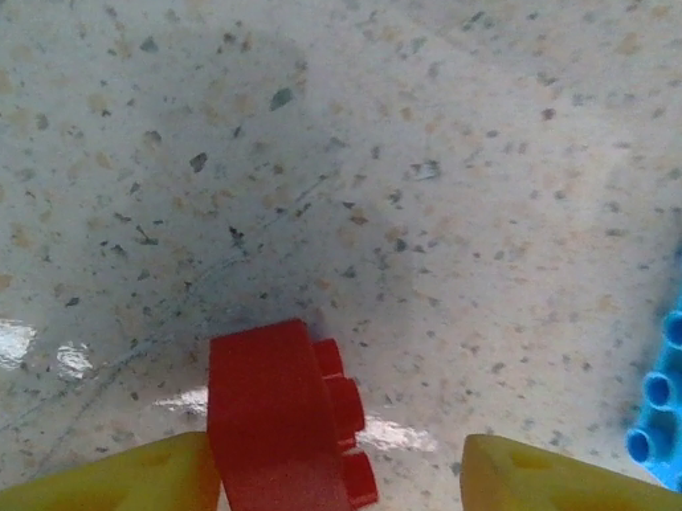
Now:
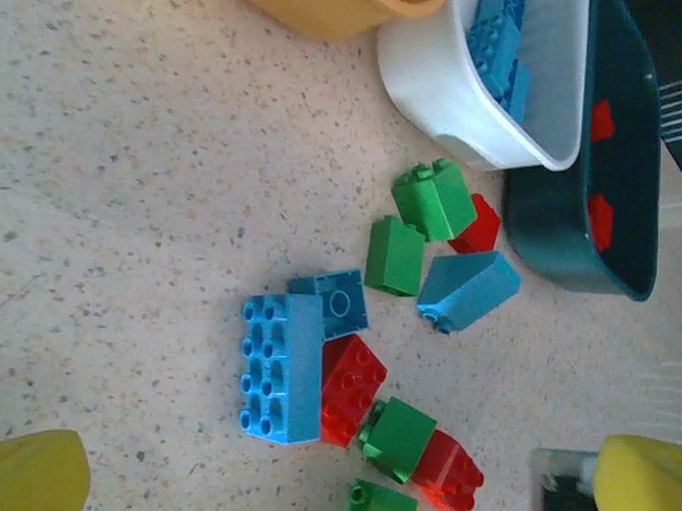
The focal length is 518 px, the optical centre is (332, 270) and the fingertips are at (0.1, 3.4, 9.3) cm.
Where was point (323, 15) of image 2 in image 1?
out of view
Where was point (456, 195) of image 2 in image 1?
out of view
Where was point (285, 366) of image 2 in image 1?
out of view
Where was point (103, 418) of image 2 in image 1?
[409, 413]
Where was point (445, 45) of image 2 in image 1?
out of view
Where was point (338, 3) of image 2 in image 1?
out of view
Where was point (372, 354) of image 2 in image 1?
out of view
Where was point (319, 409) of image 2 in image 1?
out of view
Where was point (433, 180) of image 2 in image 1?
out of view
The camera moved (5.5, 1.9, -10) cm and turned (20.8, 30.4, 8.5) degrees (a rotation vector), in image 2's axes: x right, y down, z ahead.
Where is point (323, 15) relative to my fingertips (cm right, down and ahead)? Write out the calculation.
Match in image 1: out of view, so can't triangulate
Depth by eye ≈ 24.5 cm
Right of the camera = (x − centre x) × depth ÷ focal length = (323 − 332) × 24.5 ÷ 518 = -0.4 cm
Down from the camera = (y − centre y) × depth ÷ focal length = (15 − 270) × 24.5 ÷ 518 = -12.1 cm
From the fingertips = (right, down, depth) − fingertips = (-0.4, -12.1, 24.5) − (0.1, 3.4, 9.3) = (-0.5, -15.5, 15.2) cm
If I closed now, would that point be between the fingertips? no
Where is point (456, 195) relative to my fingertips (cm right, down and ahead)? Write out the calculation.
Match in image 1: out of view, so can't triangulate
Depth by eye ≈ 30.9 cm
Right of the camera = (x − centre x) × depth ÷ focal length = (456 − 332) × 30.9 ÷ 518 = 7.4 cm
Down from the camera = (y − centre y) × depth ÷ focal length = (195 − 270) × 30.9 ÷ 518 = -4.5 cm
From the fingertips = (right, down, depth) − fingertips = (7.4, -4.5, 30.9) − (0.1, 3.4, 9.3) = (7.3, -7.9, 21.6) cm
If I closed now, would that point be between the fingertips? no
